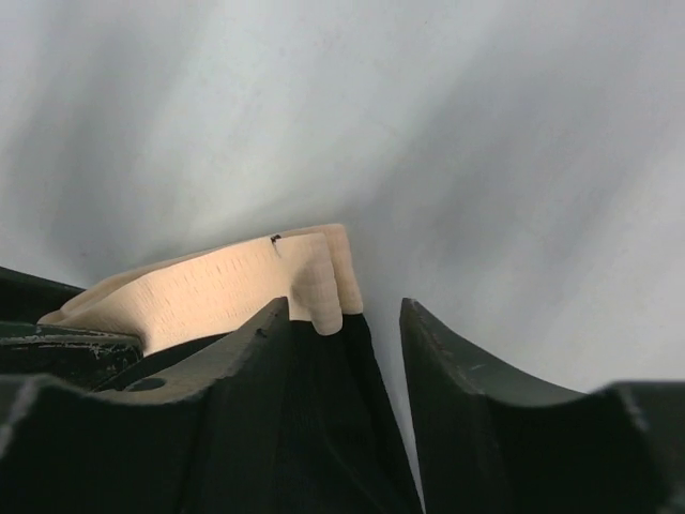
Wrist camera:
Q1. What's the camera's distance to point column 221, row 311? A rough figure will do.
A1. Around 179 millimeters.

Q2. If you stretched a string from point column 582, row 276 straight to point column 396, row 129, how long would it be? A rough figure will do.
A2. Around 91 millimeters.

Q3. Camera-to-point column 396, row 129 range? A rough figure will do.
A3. 167 millimeters.

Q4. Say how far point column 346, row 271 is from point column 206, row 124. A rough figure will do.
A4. Just about 91 millimeters.

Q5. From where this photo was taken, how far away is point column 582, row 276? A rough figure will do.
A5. Estimated at 160 millimeters.

